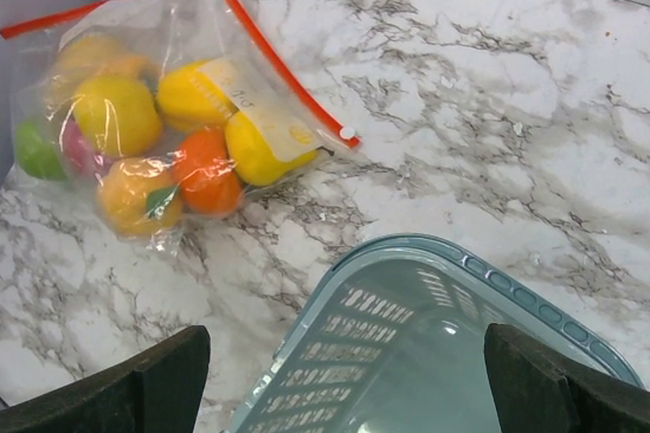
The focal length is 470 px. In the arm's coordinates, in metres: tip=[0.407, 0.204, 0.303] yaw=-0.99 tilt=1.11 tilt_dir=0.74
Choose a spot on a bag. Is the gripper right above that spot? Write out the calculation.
Bag: pixel (154, 96)
Spot straight below the gripper: (456, 356)
Gap right in the image ≈ -0.290 m
Gap up in the image ≈ 0.272 m
Image right, in the arm's axes = (cos(yaw), sin(yaw)) = (cos(-0.99), sin(-0.99)) = (0.549, -0.836)
Image up, in the arm's axes = (-sin(yaw), cos(yaw)) = (0.836, 0.549)
Move = gap right * image right + gap up * image up = -0.290 * (0.549, -0.836) + 0.272 * (0.836, 0.549) = (0.068, 0.392) m
Goal = tip + move = (0.407, 0.204) + (0.068, 0.392) = (0.475, 0.596) m
Length of the move = sqrt(0.068^2 + 0.392^2) = 0.398 m
Lined up (within 0.02 m)? 0.398 >= 0.02, so no
